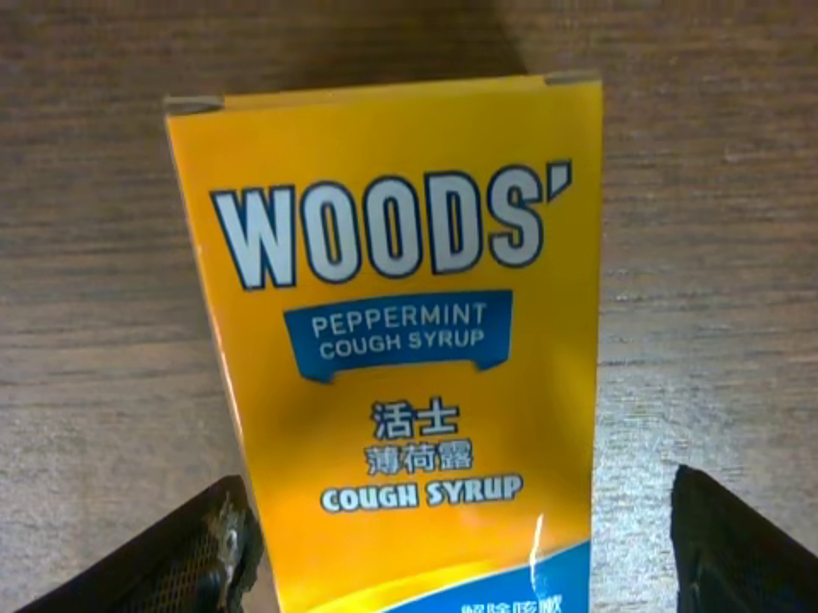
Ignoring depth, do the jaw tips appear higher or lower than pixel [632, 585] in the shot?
Higher.
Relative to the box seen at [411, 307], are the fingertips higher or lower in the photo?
Lower.
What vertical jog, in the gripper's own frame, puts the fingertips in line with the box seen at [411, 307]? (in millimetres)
38mm up.
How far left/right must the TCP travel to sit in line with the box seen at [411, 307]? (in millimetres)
4mm to the left.
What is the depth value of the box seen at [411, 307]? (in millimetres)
78mm.
